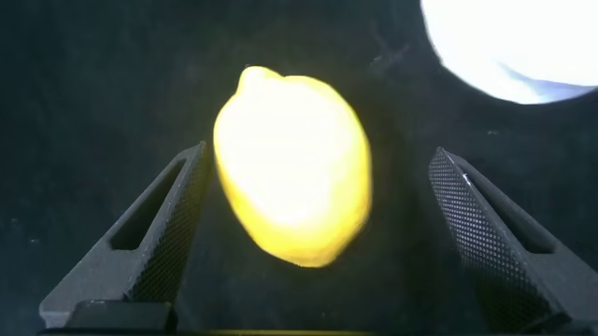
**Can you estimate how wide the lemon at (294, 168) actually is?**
Approx. 5.6 cm.

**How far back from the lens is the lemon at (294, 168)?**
Approx. 10.4 cm.

